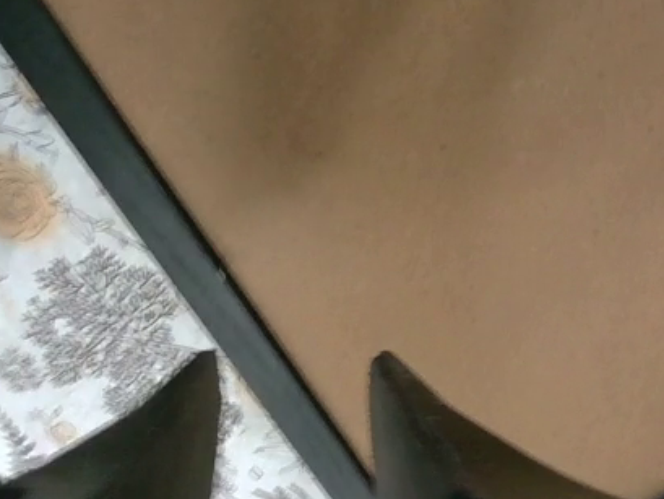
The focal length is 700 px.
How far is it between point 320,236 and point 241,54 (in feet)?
0.18

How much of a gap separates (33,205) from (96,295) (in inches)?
1.35

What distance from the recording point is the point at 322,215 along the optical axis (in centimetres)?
19.8

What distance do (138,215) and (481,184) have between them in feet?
0.32

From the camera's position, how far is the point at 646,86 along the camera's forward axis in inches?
7.03

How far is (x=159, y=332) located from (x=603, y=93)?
14.9 centimetres

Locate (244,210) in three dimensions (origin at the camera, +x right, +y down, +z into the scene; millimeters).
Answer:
(-25, -11, 198)

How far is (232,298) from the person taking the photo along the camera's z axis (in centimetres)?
21.1

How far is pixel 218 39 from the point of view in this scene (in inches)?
7.06

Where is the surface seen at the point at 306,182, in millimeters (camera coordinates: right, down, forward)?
(-7, -18, 194)

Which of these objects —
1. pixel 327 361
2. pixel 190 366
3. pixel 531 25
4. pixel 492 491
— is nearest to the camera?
pixel 492 491

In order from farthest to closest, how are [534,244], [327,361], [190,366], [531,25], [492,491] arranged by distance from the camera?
[327,361] > [534,244] > [531,25] > [190,366] > [492,491]

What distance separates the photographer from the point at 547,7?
0.17 metres

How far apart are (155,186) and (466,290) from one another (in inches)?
3.70

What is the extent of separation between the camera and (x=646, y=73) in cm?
17.7

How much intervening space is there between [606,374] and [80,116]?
171mm

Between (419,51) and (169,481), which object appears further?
(419,51)

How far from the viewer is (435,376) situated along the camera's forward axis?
0.720ft

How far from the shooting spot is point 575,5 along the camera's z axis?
0.17 meters

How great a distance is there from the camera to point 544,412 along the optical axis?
22.3cm

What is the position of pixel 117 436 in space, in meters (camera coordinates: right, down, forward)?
(-0.029, 0.026, 0.094)

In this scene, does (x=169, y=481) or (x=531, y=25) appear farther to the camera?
(x=531, y=25)

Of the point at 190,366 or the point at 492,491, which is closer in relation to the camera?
the point at 492,491
